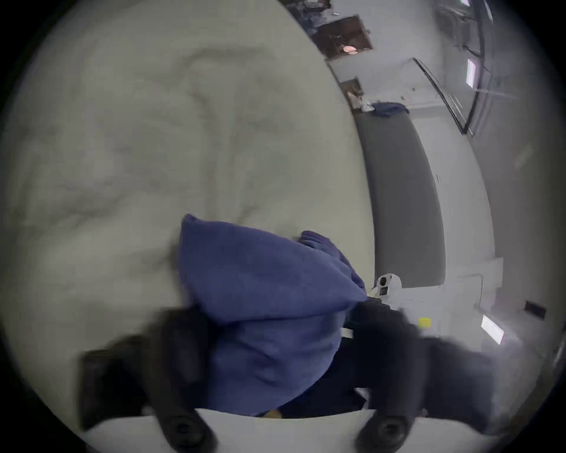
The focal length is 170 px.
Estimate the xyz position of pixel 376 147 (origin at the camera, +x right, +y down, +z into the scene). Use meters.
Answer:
(0.720, -0.616, 1.078)

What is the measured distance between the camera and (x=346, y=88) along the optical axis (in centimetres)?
333.8

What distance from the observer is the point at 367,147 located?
44.35 inches

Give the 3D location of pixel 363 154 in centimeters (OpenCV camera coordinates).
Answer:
(62.1, -56.0, 113.6)

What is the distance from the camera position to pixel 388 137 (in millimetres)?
1022

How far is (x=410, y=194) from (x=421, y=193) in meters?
0.086

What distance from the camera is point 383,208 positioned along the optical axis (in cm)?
100.5

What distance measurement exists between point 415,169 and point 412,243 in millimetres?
515

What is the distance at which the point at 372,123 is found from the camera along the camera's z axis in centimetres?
111.0

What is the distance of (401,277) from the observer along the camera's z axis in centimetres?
88.3

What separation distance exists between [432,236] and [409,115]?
1023mm

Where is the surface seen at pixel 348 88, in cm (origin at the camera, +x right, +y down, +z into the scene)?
(179.5, -381.1, 333.9)

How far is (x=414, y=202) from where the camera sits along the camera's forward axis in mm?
881

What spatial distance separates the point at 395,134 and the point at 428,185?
0.485 m

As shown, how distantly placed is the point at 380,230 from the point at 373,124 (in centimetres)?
89.3

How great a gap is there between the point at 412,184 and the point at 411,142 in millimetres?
358

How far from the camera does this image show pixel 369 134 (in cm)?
111.9

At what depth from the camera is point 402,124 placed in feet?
3.130
